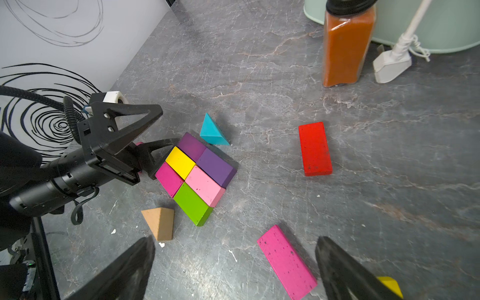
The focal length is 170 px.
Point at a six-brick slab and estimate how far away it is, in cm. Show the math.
Location: (197, 176)
Edges: (176, 201), (214, 153)
Span in pixels = √((214 - 176)² + (201 - 153)²) = 61 px
Actual span ≈ 8.8 cm
Distance = focal length · actual span / span in pixels = 170 · 8.8 / 61 = 24.5 cm
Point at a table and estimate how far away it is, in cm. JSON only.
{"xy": [285, 65], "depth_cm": 28.5}
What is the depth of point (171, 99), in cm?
37.8
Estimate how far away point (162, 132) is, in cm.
34.7
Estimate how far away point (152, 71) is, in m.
0.46
